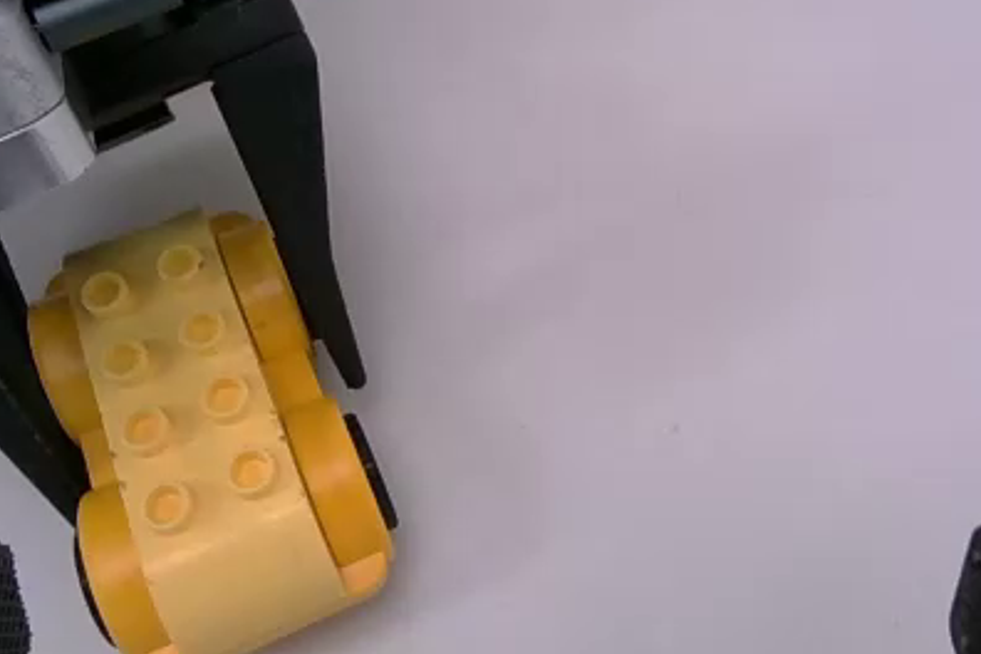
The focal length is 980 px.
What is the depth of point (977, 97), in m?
0.283
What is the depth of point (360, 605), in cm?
21.4
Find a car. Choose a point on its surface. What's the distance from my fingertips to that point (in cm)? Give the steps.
Where the fingertips would meet: pixel (485, 588), depth ≈ 9.5 cm
Car: pixel (216, 432), depth ≈ 19.1 cm
Forward = object depth − fingertip depth = 19.1 − 9.5 = 9.6 cm
Right of the fingertips ≈ -5.2 cm
Down from the fingertips ≈ 0.5 cm
Total distance = √(forward² + right² + down²) = √(9.6² + (-5.2)² + 0.5²) = 10.9 cm
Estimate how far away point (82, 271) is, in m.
0.207
